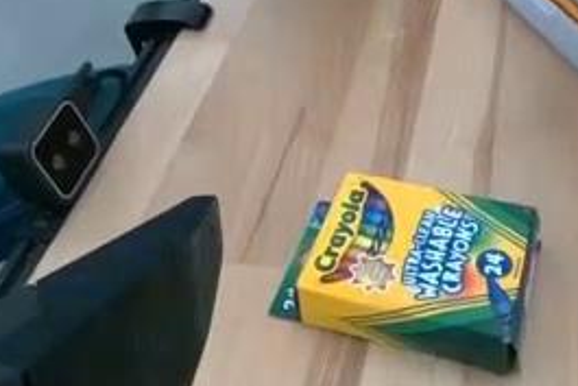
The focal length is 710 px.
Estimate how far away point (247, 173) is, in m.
0.403
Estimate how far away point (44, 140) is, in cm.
37.3
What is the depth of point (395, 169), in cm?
39.5
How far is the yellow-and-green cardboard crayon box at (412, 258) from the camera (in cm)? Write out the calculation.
Real size ≈ 7.6 cm
Edges: (391, 343), (430, 188)
Size in pixels = √((430 − 391)² + (343 − 188)²) = 160 px
Depth = focal length × real size ÷ size in pixels = 710 × 7.6 ÷ 160 = 33.7 cm
